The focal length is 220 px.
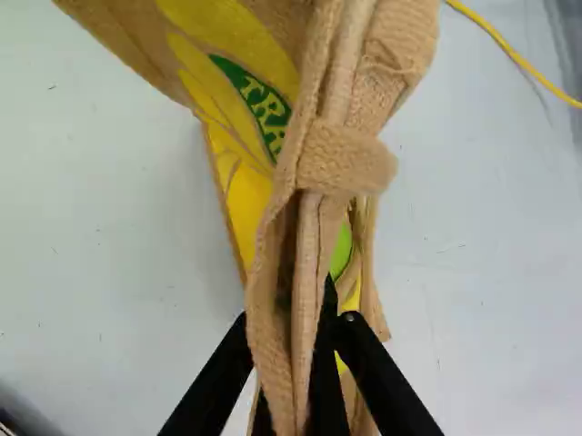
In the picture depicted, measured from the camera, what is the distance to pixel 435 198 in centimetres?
42.6

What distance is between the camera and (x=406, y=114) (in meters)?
0.405

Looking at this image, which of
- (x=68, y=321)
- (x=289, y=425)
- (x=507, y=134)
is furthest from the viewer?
(x=507, y=134)

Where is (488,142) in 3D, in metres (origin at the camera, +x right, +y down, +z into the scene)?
(0.384, -0.171, 0.435)

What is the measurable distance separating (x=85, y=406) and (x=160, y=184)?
1.327 ft

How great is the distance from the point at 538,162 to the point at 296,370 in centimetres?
66.7

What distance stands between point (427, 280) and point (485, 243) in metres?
0.149

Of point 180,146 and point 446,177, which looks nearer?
point 180,146

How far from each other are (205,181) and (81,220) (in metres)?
0.202

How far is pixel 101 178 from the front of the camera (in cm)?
34.0

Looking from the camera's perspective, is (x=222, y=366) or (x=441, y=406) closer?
(x=222, y=366)

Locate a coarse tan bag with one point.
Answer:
[244,204]

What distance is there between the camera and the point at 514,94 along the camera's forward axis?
436mm

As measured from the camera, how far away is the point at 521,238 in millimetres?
461

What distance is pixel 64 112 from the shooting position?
1.068 ft

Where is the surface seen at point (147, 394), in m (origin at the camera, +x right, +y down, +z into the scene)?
(-0.264, 0.293, 0.369)

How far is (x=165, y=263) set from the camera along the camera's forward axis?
0.362 meters

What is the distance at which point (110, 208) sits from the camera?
13.56 inches
